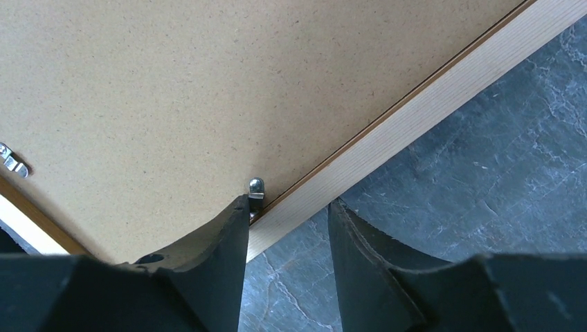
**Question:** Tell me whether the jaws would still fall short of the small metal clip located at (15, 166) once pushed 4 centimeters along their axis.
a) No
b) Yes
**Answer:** a

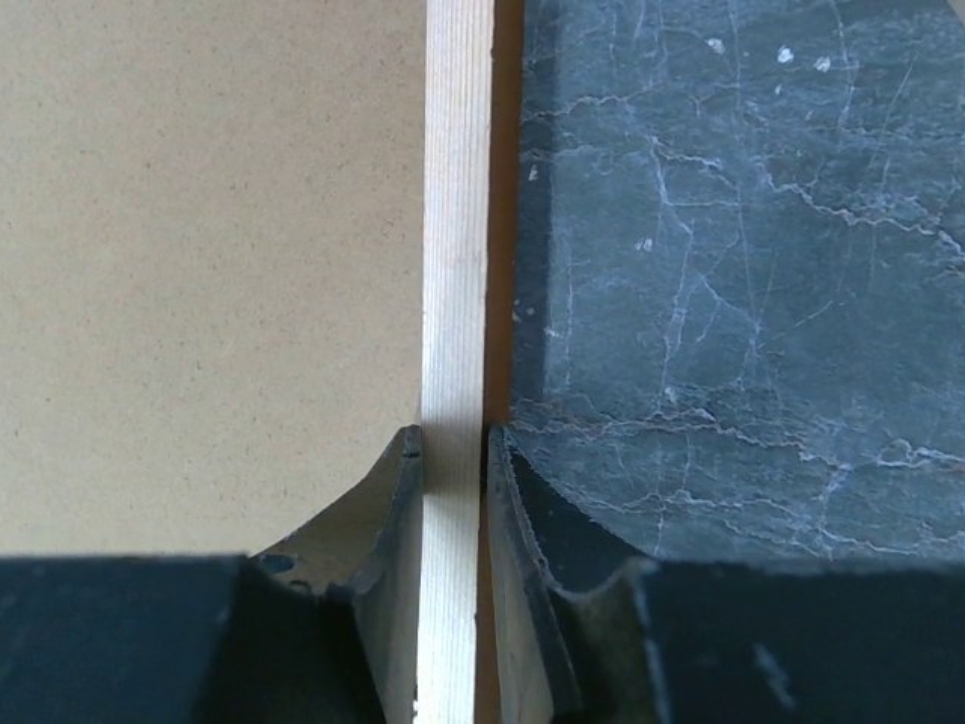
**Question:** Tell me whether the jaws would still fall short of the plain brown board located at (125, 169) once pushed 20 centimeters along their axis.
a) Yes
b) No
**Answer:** b

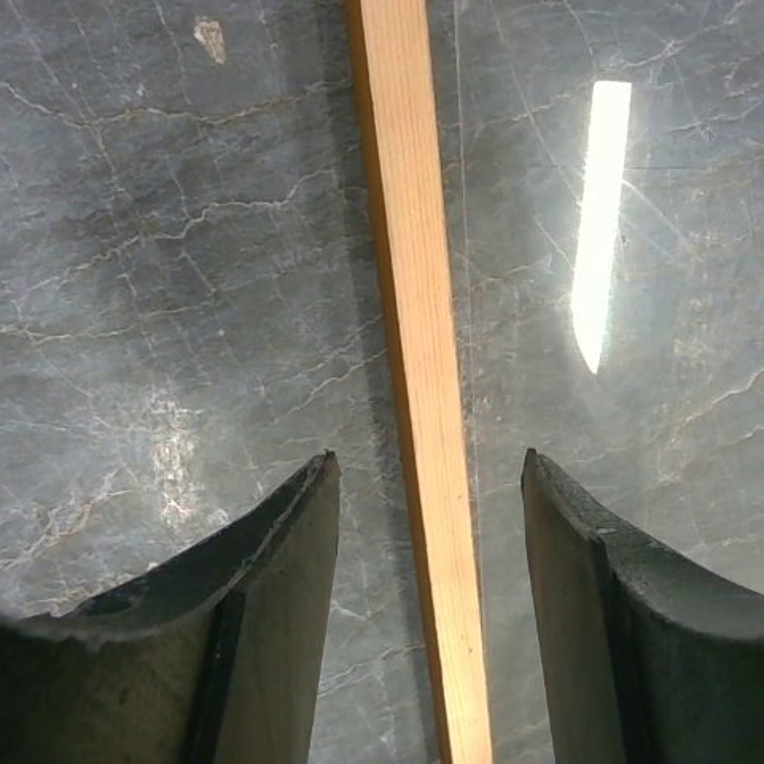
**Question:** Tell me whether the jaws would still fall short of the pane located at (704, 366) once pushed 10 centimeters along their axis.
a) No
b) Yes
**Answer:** a

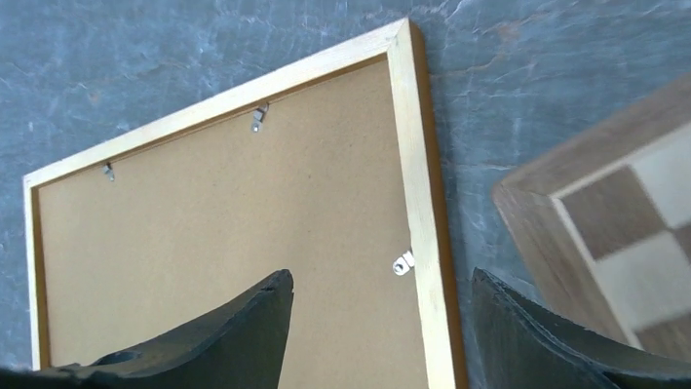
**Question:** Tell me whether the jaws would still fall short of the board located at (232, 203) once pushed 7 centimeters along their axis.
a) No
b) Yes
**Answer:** b

